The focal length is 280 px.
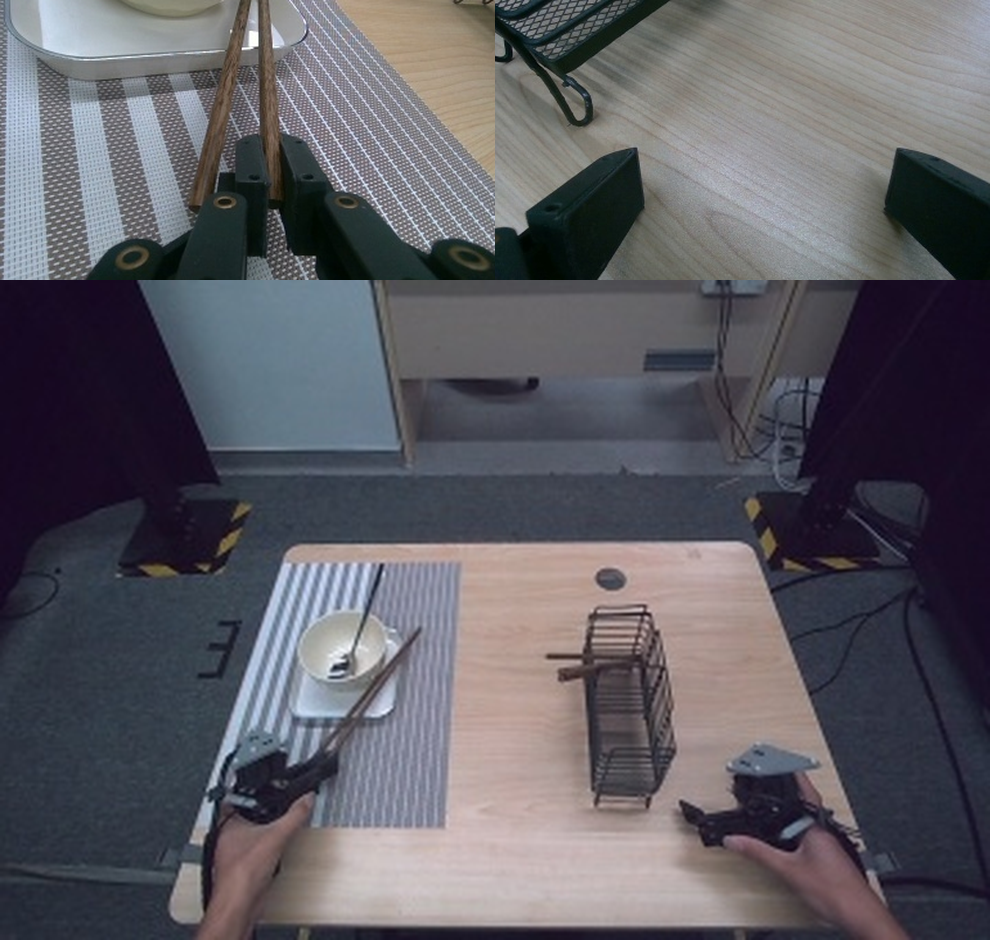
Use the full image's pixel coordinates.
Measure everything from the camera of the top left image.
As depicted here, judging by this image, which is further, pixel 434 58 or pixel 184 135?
pixel 434 58

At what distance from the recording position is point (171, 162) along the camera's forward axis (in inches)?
4.55

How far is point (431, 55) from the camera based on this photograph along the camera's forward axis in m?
0.238

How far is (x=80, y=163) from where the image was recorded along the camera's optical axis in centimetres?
10.4

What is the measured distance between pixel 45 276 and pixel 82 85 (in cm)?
8.0

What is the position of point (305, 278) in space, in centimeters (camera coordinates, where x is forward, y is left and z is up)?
(10.5, -2.2, -5.2)

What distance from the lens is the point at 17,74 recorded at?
0.119 meters

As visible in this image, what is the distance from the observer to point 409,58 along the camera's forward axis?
0.738 feet

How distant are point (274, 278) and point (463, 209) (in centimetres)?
11.2

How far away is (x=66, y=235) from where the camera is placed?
9.0 cm

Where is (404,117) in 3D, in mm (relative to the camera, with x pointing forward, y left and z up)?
(178, -99, 14)

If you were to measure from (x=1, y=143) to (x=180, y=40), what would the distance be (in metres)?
0.097

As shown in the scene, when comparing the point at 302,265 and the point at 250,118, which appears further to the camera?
the point at 250,118

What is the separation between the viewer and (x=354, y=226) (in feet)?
0.201

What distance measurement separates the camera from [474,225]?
0.467 ft

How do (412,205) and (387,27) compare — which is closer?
(412,205)

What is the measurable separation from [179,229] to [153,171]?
0.084 feet
